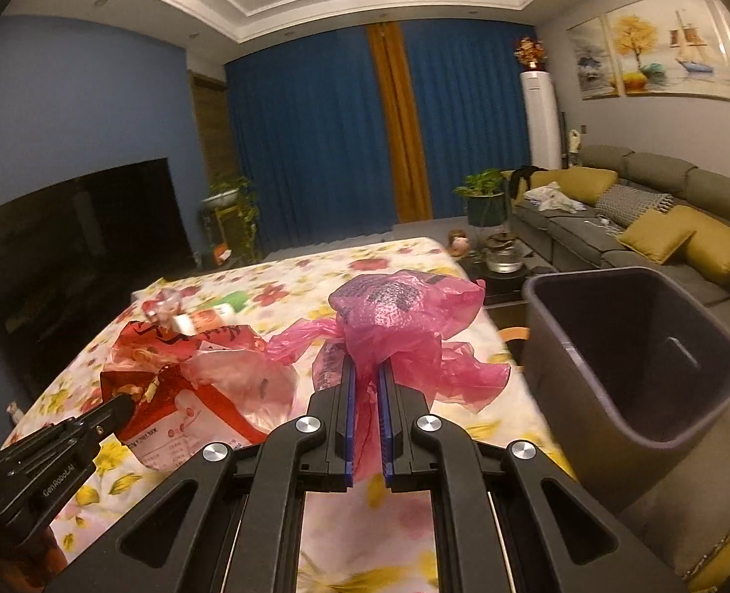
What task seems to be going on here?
Clearing rubbish off a table
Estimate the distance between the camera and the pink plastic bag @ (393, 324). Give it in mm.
121
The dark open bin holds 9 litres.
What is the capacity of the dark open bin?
9 litres
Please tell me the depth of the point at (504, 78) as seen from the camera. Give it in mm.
2442
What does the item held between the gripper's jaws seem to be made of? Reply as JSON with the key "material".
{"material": "thin plastic"}
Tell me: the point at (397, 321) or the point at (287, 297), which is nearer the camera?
point at (397, 321)
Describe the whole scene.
A living room has blue curtains, a large dark TV on the left and a grey sofa with yellow cushions on the right. In front is a table with a floral cloth, holding crumpled packaging, with an open dark bin beside it. A black gripper is holding a crumpled pink bag over the table.
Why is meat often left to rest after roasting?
Resting lets the juices settle back through the meat, so less runs out when it is cut.
